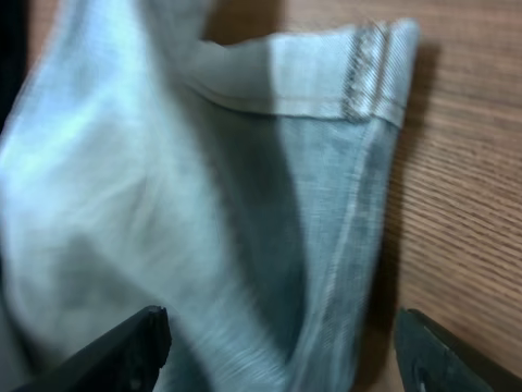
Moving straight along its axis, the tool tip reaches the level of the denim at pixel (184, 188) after 2.1 inches.
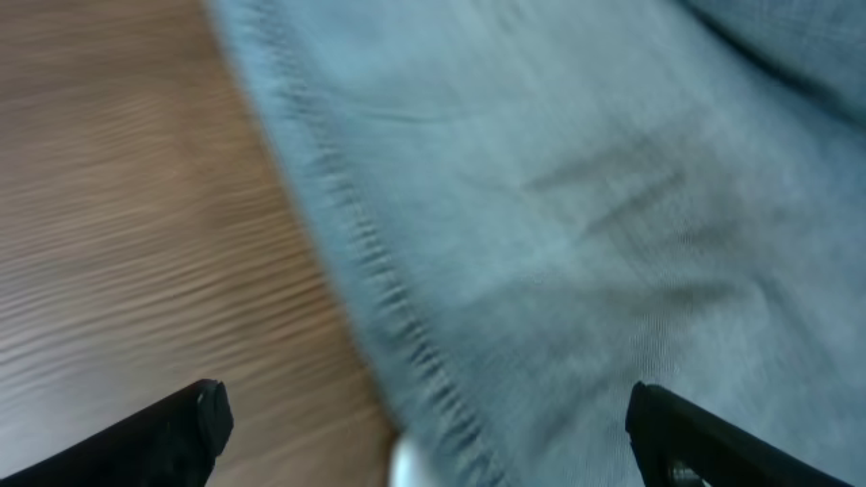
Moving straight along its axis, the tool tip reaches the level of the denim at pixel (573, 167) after 3.9 inches.
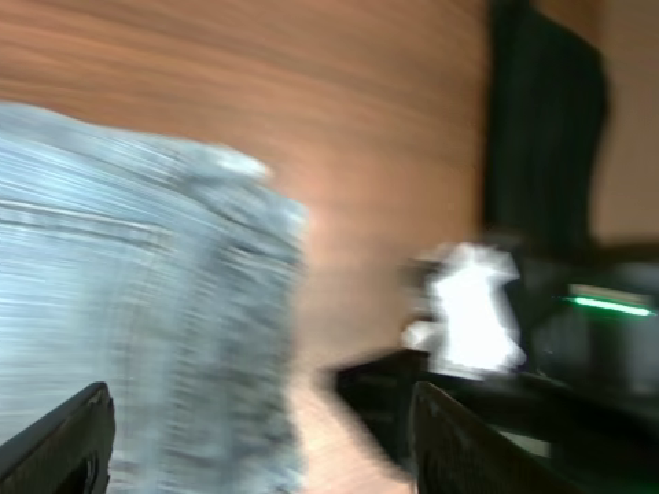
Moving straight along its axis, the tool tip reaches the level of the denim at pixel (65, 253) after 6.0 inches.
